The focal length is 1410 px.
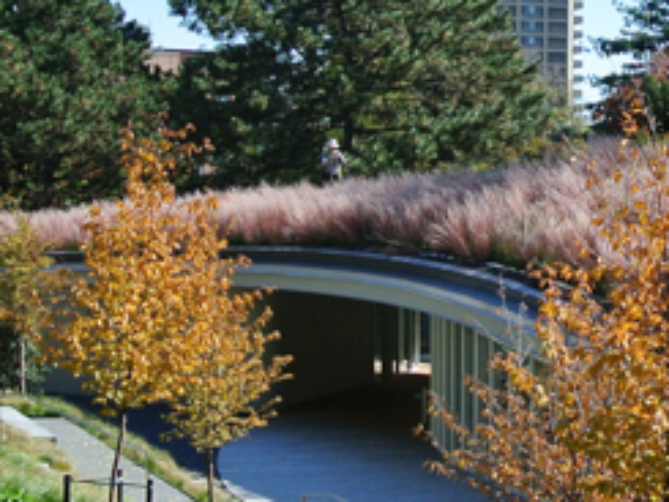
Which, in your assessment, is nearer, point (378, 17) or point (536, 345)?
point (536, 345)

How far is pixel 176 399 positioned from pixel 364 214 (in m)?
9.52

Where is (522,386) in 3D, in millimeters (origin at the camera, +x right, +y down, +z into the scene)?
(1546, 1109, 11518)

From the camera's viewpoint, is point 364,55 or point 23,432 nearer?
point 23,432

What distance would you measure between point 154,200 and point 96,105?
27.0 meters

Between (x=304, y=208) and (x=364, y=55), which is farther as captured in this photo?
(x=364, y=55)

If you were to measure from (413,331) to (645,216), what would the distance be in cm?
3394

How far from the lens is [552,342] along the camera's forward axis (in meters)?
11.8

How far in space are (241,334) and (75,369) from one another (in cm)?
276

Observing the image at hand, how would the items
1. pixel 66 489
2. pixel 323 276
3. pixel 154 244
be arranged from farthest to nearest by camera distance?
pixel 323 276 > pixel 154 244 > pixel 66 489

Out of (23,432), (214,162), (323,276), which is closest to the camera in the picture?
(23,432)

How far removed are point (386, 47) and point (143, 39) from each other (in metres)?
12.4

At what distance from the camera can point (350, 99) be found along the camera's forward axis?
1730 inches

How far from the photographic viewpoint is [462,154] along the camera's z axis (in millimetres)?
45294

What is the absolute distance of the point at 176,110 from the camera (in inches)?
1831

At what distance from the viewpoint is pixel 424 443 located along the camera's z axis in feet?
98.2

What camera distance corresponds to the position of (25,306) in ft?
96.9

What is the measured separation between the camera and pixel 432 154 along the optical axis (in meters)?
43.5

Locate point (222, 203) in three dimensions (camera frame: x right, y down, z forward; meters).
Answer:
(-2.63, -1.12, 33.38)

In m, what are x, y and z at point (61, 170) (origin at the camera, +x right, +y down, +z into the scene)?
(-8.55, -2.51, 44.58)

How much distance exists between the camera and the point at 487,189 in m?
26.3

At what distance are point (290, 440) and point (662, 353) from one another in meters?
20.7

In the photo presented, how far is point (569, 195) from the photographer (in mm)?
23176
